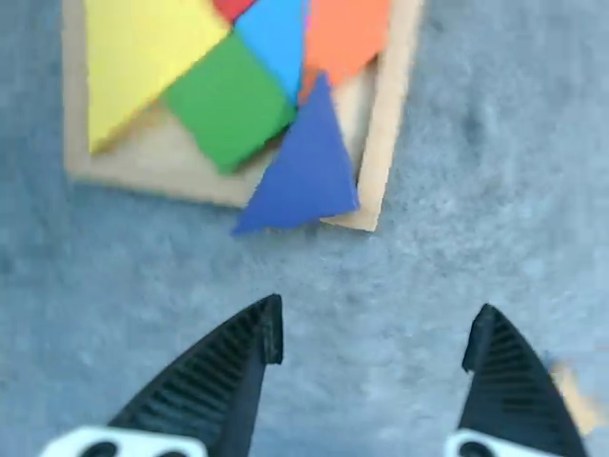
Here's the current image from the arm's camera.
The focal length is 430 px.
Prompt: Swinging the camera right or left: which one points it more at the square wooden tray at [157, 159]?
Response: left

Prompt: Which side of the photo is the yellow triangle at [143, 42] on, right or left?
Response: left

Prompt: Sweeping the gripper from the image's right edge toward its left edge, which object does it meet first, the light blue triangle at [271, 28] or the yellow triangle at [143, 42]?
Response: the light blue triangle

